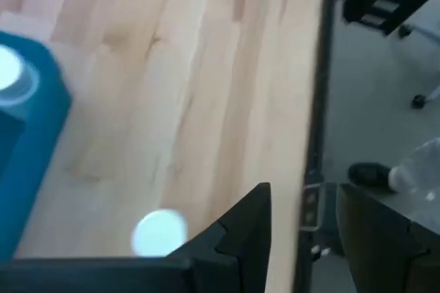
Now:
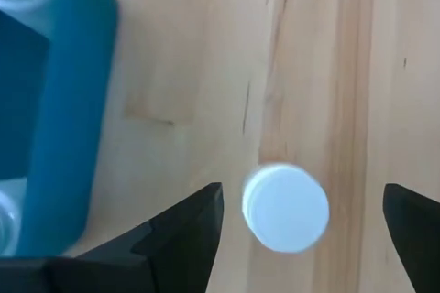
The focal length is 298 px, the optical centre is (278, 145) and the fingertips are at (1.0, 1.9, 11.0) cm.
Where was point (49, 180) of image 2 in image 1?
[0, 215]
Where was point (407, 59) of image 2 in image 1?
[271, 144]
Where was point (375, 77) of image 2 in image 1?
[248, 155]
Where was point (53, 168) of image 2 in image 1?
[5, 206]
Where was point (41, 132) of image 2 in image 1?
[4, 183]
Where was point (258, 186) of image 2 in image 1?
[142, 224]
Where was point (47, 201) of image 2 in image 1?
out of view
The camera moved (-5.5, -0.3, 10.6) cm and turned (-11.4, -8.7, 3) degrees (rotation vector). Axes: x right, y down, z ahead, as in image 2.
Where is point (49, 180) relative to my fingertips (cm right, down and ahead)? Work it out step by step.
In image 1: (0, 215)
Lens distortion: small
Without the rotation = (0, 215) rotated by (11.4, 8.7, -3) degrees = (83, 161)
Shift in x = 83 - 49 = 34 px
Pixels from centre = 83 - 278 = -195 px
Depth = (focal length * move right - pixels from centre * move ahead) / shift = (298 * (-5.5) - (-195) * 10.6) / 34 = (-1639 - (-2067)) / 34 = 428 / 34 = 12.6 cm
Right of the camera = (x - centre x) * depth / focal length = (49 - 278) * 12.6 / 298 = -9.7 cm
Down from the camera = (y - centre y) * depth / focal length = (180 - 145) * 12.6 / 298 = 1.5 cm
Offset = (right, down, depth) - fingertips = (-9.7, 1.5, 12.6) - (1.0, 1.9, 11.0) = (-10.7, -0.4, 1.6) cm
Between the fingers? no
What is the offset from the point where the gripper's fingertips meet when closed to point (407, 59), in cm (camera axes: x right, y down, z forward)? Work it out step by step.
In image 1: (271, 144)
Lens distortion: small
Without the rotation = (271, 144) rotated by (11.4, 8.7, -3) degrees = (315, 83)
Shift in x = 315 - 407 = -92 px
Pixels from centre = 315 - 278 = 37 px
Depth = (focal length * move right - pixels from centre * move ahead) / shift = (298 * (-5.5) - 37 * 10.6) / (-92) = (-1639 - 392.2) / (-92) = -2031.2 / (-92) = 22.1 cm
Right of the camera = (x - centre x) * depth / focal length = (407 - 278) * 22.1 / 298 = 9.6 cm
Down from the camera = (y - centre y) * depth / focal length = (59 - 145) * 22.1 / 298 = -6.4 cm
Offset = (right, down, depth) - fingertips = (9.6, -6.4, 22.1) - (1.0, 1.9, 11.0) = (8.6, -8.3, 11.1) cm
Between the fingers? no
